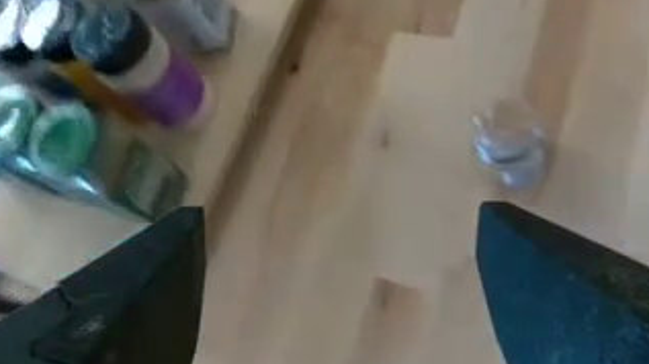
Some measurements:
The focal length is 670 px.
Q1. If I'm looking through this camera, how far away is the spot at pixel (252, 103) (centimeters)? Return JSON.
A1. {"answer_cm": 47.0}

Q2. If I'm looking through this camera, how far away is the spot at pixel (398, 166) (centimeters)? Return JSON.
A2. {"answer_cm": 46.0}

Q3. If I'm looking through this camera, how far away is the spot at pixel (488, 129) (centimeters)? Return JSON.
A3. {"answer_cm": 38.3}

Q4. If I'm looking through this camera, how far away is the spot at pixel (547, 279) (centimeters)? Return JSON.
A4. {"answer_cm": 8.6}

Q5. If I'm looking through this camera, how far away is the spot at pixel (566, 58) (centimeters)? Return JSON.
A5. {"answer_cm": 44.6}

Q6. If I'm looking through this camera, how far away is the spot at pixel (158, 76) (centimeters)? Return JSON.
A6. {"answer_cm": 41.1}

